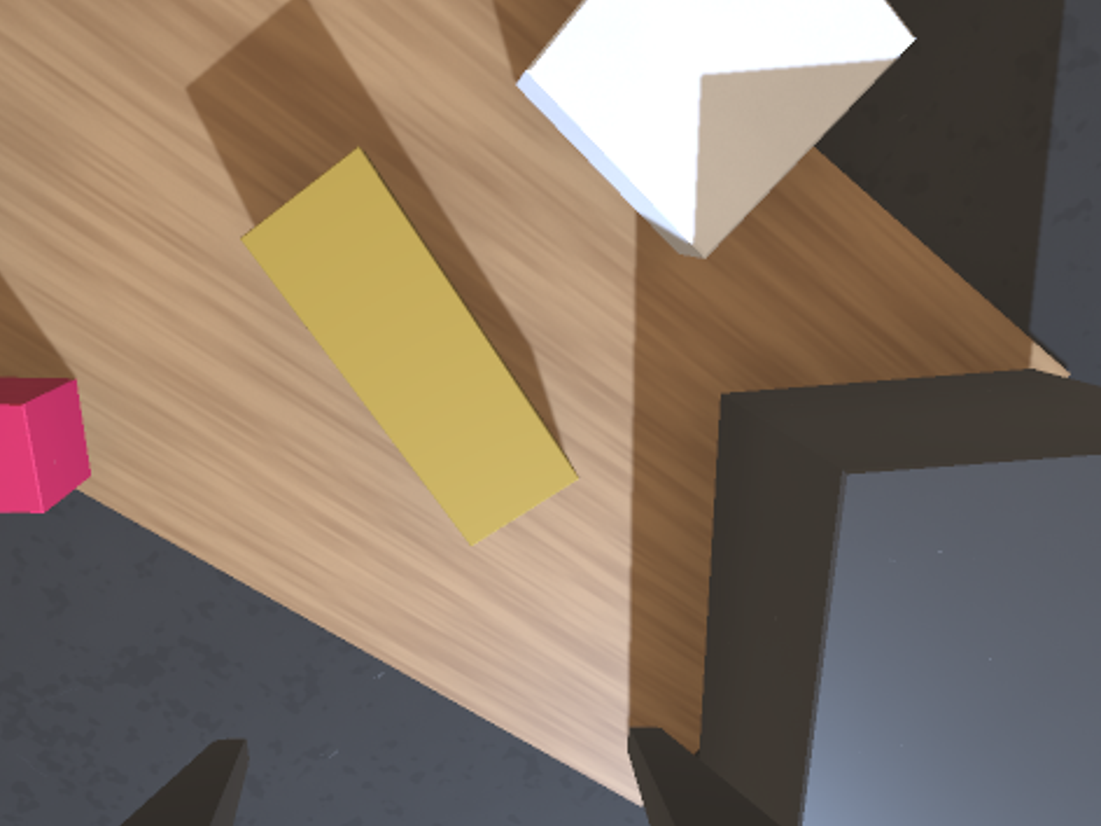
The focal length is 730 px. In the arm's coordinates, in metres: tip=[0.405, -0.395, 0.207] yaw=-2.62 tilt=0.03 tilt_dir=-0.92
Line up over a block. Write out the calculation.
Block: at (409, 346)
Going straight down, the gripper lands at: (434, 477)
Offset right in the picture ≈ -0.006 m
Offset up in the picture ≈ 0.045 m
Picture right, in the arm's axes = (cos(yaw), sin(yaw)) = (cos(-2.62), sin(-2.62)) = (-0.867, -0.498)
Picture up, in the arm's axes = (-sin(yaw), cos(yaw)) = (0.498, -0.867)
Move = offset right × picture right + offset up × picture up = -0.006 × (-0.867, -0.498) + 0.045 × (0.498, -0.867) = (0.028, -0.036) m
Target = tip + move = (0.405, -0.395) + (0.028, -0.036) = (0.433, -0.431) m
Length of the move = √(0.028² + (-0.036)²) = 0.046 m
Lined up before the move (within 0.02 m)? 0.046 ≥ 0.02, so no
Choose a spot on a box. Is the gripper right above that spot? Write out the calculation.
Box: at (959, 654)
Going straight down, the gripper lands at: (434, 477)
Offset right in the picture ≈ 0.124 m
Offset up in the picture ≈ -0.022 m
Picture right, in the arm's axes = (cos(yaw), sin(yaw)) = (cos(-2.62), sin(-2.62)) = (-0.867, -0.498)
Picture up, in the arm's axes = (-sin(yaw), cos(yaw)) = (0.498, -0.867)
Move = offset right × picture right + offset up × picture up = 0.124 × (-0.867, -0.498) + (-0.022) × (0.498, -0.867) = (-0.118, -0.043) m
Target = tip + move = (0.405, -0.395) + (-0.118, -0.043) = (0.287, -0.438) m
Length of the move = √((-0.118)² + (-0.043)²) = 0.126 m
Lined up (within 0.02 m)? 0.126 ≥ 0.02, so no
